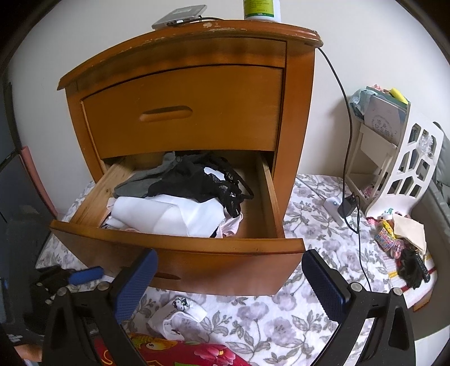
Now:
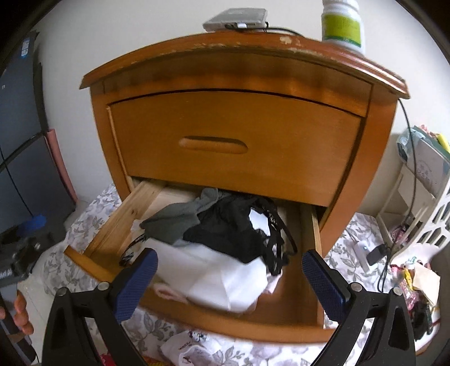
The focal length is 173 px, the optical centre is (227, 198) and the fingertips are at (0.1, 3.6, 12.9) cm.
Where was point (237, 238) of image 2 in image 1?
[193, 184]
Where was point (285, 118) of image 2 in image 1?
[218, 82]
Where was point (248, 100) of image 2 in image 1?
[188, 74]
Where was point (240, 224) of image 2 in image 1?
[192, 170]
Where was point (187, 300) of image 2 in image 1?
[151, 234]
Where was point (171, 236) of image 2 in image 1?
[138, 192]
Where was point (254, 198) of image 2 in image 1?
[204, 153]
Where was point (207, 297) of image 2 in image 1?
[169, 231]
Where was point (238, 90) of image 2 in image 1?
[179, 68]
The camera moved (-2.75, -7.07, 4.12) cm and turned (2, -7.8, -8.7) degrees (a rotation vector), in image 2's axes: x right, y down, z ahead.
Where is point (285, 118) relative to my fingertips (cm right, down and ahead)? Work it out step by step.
Match in image 1: (218, 82)
Lens distortion: too large to triangulate
Depth ≈ 18.0 cm
Right of the camera ≈ 6.8 cm
Down from the camera ≈ -9.3 cm
Offset = (right, down, depth) − fingertips = (6.8, -9.3, 18.0) − (0.1, 3.6, 12.9) = (6.7, -12.9, 5.1) cm
Is that point where the fingertips would close? no
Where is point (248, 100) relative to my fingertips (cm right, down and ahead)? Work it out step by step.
Match in image 1: (188, 74)
Lens distortion: too large to triangulate
Depth ≈ 17.7 cm
Right of the camera ≈ 2.4 cm
Down from the camera ≈ -11.4 cm
Offset = (right, down, depth) − fingertips = (2.4, -11.4, 17.7) − (0.1, 3.6, 12.9) = (2.3, -15.0, 4.8) cm
Is that point where the fingertips would close? no
